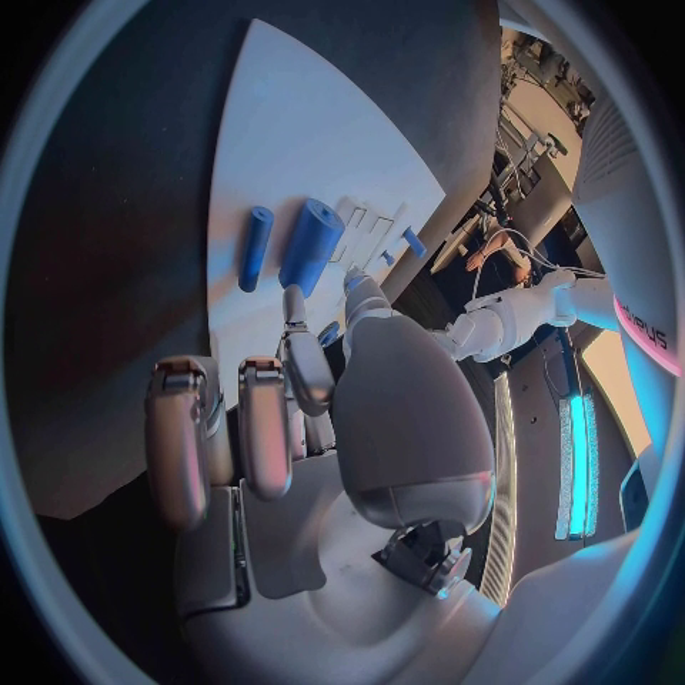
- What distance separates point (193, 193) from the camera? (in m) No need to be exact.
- 0.07 metres
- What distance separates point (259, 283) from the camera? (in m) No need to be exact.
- 0.16 metres
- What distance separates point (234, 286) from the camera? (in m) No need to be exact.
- 0.14 metres
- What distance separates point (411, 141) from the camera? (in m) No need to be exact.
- 0.14 metres
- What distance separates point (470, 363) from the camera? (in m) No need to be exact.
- 2.20 metres
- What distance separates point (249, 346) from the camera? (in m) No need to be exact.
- 0.22 metres
